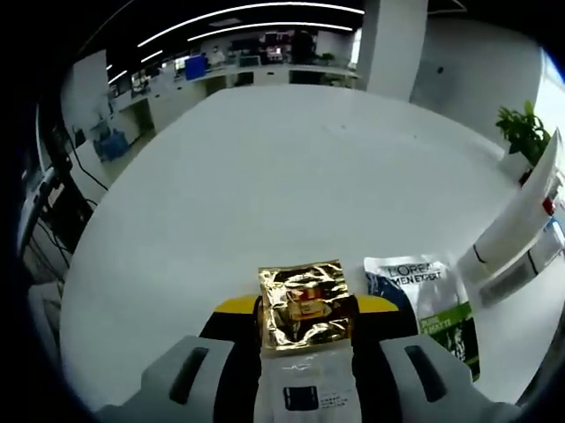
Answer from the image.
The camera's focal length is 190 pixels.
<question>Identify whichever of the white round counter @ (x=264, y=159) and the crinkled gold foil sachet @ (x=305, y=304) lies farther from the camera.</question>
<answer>It would be the white round counter.</answer>
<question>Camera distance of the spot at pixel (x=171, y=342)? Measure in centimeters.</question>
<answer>The spot at pixel (x=171, y=342) sits about 9.8 cm away.</answer>
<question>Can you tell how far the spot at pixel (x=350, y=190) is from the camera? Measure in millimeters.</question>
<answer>The spot at pixel (x=350, y=190) sits about 219 mm away.</answer>
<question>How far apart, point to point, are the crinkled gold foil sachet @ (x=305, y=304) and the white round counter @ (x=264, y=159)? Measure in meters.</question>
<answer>It's about 0.207 m.</answer>
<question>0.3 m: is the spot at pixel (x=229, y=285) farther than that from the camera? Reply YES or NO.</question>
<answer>NO.</answer>
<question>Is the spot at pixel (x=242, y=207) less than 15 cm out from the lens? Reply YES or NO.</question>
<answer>NO.</answer>
